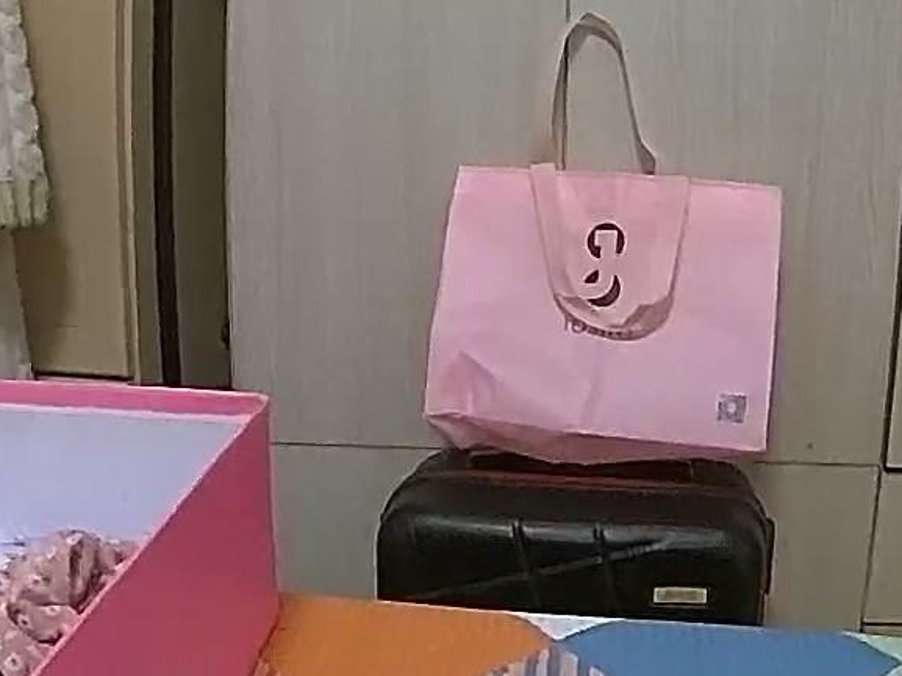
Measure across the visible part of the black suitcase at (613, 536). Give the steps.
True size ≈ 35.4 cm
Edges: (381, 523), (771, 545)
Size in pixels = √((771 - 381)² + (545 - 523)²) = 391 px
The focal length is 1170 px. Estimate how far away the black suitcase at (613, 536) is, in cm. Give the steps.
Depth = focal length × true size / size in pixels = 1170 × 35.4 / 391 = 105.9 cm
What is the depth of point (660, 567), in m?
1.030
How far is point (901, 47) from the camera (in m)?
1.110
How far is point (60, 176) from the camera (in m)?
1.271
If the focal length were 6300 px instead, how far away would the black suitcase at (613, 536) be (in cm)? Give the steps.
Depth = focal length × true size / size in pixels = 6300 × 35.4 / 391 = 570.4 cm
